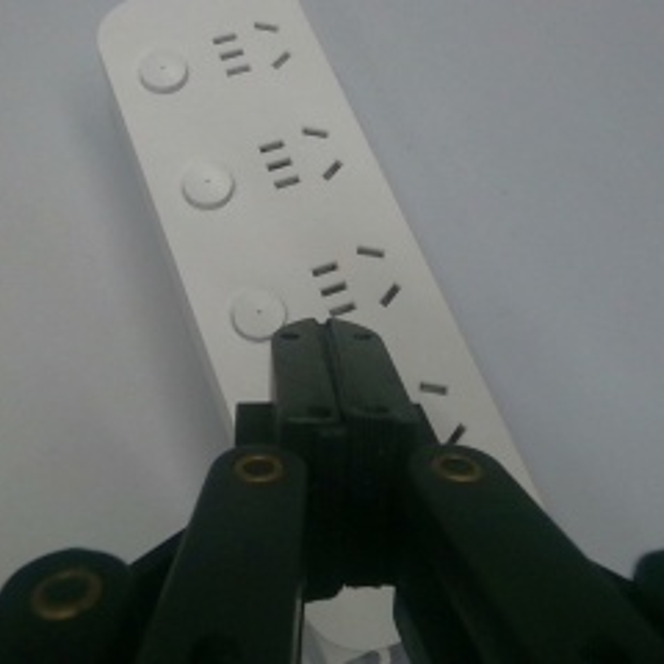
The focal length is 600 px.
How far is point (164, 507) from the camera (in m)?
0.176
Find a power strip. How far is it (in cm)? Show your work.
Location: (289, 233)
Edge pixels: (190, 315), (403, 213)
Apparent span = √((403 - 190)² + (315 - 213)²) = 236 px
Real span ≈ 6.8 cm
Distance = focal length × real span / apparent span = 600 × 6.8 / 236 = 17.3 cm
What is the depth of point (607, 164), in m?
0.221
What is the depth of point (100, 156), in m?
0.211
